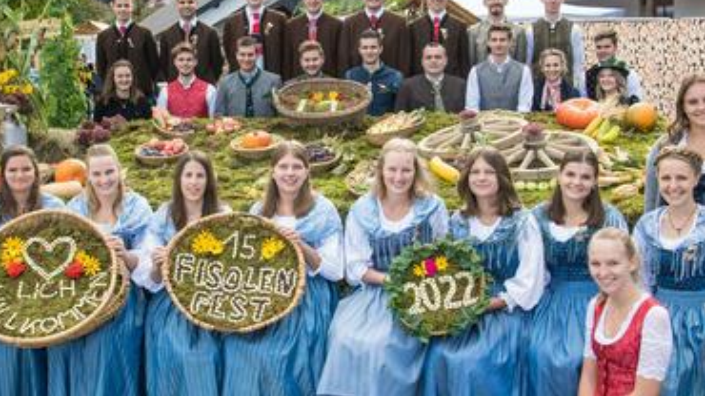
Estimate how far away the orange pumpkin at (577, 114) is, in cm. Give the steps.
Edges: (553, 113), (600, 113)
Physical size ≈ 32.1 cm
Apparent size = 600 − 553 = 47 px
Focal length ≈ 1000 px
Depth = focal length × physical size / apparent size = 1000 × 32.1 / 47 = 683.0 cm
